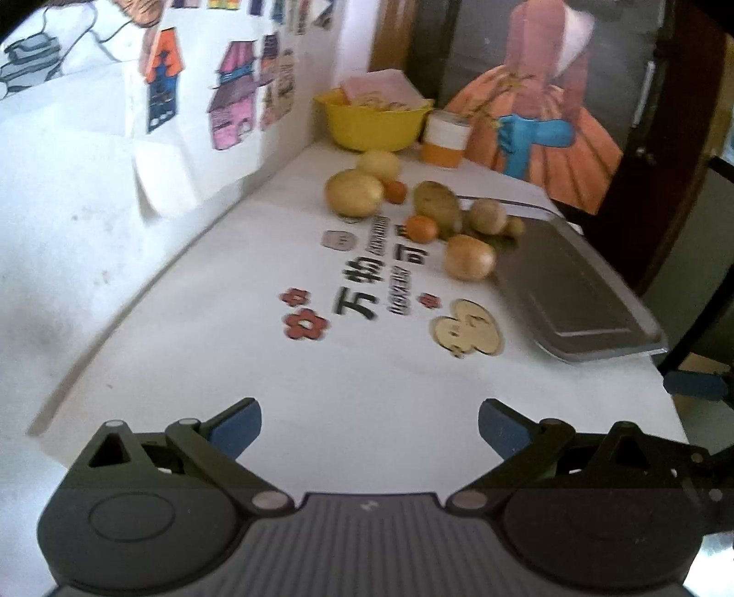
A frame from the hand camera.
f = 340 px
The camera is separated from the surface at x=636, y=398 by 8.9 inches.
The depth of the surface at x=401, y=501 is 2.3 inches.
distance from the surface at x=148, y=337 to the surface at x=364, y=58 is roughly 26.4 inches
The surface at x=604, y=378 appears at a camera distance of 9.4 inches.
